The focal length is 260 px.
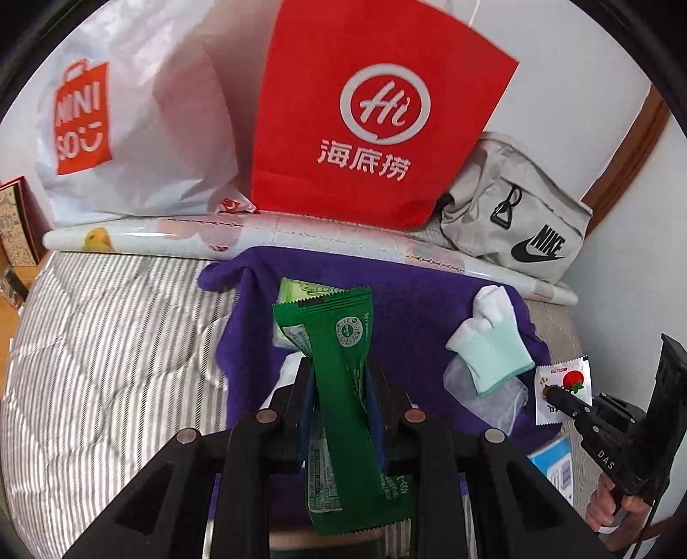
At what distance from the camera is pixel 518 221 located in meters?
0.29

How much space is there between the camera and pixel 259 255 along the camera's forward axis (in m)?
0.21

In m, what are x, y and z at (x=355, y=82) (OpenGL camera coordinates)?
(0.014, 0.185, -0.170)

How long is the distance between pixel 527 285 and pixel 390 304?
0.827 ft

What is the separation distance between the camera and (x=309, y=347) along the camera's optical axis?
12.2 cm

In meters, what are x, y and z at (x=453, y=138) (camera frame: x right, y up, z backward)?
(0.119, 0.168, -0.219)

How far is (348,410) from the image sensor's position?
10.8 cm

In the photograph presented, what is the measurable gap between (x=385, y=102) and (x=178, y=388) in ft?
0.98

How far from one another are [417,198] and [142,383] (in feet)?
1.11

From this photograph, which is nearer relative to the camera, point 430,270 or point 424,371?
point 424,371

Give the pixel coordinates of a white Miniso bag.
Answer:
(129, 112)

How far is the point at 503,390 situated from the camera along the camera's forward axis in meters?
0.24

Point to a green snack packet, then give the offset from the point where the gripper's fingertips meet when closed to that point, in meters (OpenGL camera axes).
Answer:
(344, 387), offset (0.002, -0.004, 0.018)

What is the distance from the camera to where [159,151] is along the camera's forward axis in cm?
15.1

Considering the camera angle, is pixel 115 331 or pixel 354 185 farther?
pixel 354 185

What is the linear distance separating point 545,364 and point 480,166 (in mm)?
264

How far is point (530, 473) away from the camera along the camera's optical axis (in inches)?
1.84

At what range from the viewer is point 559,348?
33.6 cm

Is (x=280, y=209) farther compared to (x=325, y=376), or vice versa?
(x=280, y=209)

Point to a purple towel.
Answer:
[412,301]
